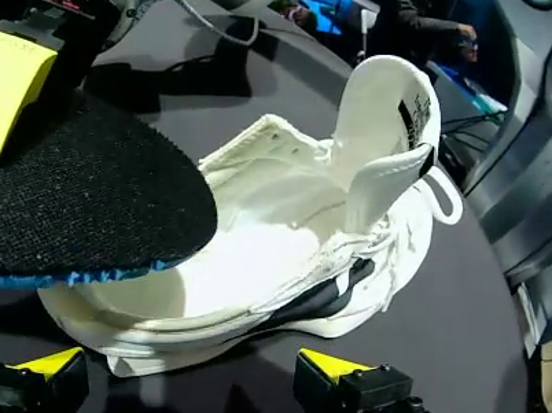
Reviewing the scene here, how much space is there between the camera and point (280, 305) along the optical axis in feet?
0.373

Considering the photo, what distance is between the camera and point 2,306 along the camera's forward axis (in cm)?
13.7

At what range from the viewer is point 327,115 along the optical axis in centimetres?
37.5

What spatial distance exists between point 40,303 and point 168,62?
372 millimetres

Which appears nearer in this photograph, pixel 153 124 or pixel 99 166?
pixel 99 166

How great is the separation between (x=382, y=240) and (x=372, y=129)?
76 mm

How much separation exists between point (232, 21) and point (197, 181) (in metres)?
0.617

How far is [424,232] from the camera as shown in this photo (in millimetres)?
213

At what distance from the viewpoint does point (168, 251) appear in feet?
0.225

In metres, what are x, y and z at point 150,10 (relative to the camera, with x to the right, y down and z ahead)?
(-0.265, -0.505, 0.555)

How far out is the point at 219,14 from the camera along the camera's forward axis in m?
0.582

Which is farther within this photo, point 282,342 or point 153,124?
point 153,124

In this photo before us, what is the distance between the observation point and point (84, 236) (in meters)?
0.052

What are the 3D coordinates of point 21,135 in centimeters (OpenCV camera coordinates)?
(-6.7, -2.3, 5.5)

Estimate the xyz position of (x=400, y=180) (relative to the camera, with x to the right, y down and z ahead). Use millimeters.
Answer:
(46, -11, 99)

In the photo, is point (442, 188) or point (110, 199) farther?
point (442, 188)

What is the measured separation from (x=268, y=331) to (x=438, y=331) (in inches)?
6.79

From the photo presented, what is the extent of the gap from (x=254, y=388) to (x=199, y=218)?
0.139 m

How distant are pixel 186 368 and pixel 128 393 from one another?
43 mm

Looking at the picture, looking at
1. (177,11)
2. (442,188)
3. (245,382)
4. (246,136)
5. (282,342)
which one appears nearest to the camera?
(246,136)

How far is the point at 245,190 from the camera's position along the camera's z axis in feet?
0.512

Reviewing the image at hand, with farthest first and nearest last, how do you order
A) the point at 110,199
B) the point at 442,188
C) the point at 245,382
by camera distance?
the point at 442,188 > the point at 245,382 > the point at 110,199

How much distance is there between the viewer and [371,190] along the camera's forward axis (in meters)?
0.107
